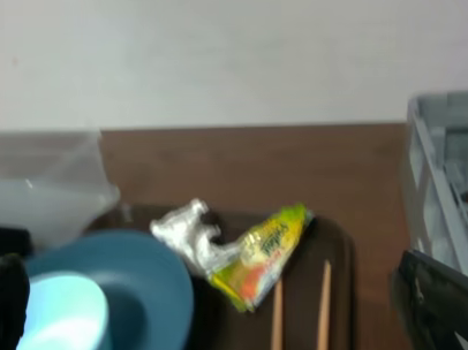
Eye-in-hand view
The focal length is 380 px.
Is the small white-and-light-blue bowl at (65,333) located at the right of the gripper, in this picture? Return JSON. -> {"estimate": false}
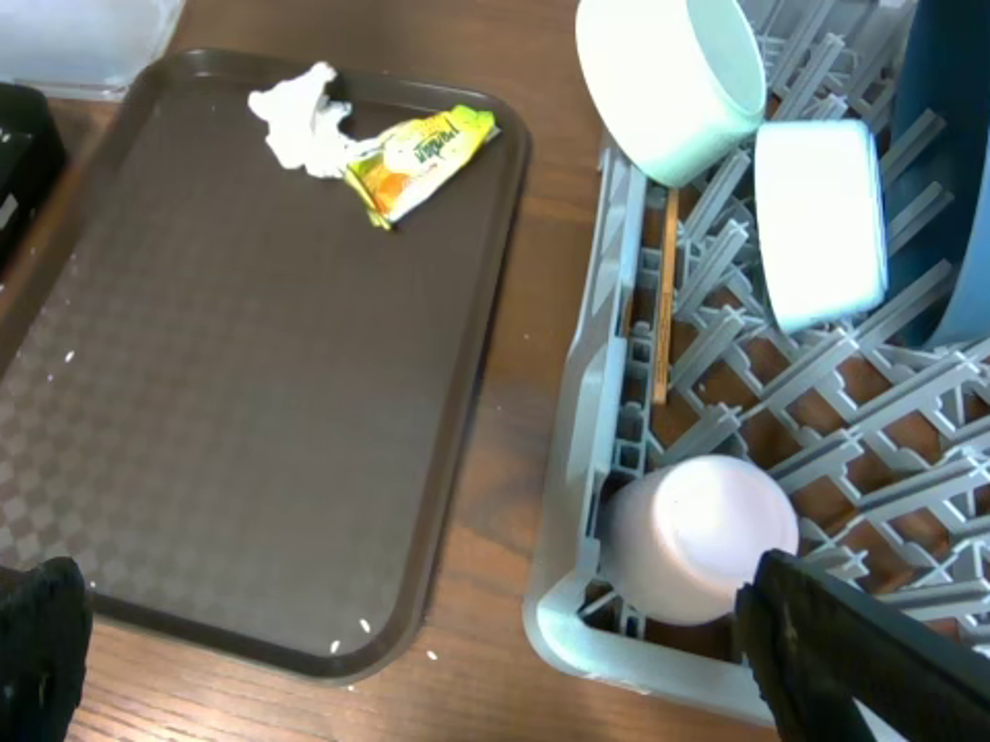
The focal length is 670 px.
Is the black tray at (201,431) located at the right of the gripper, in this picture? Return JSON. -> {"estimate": false}
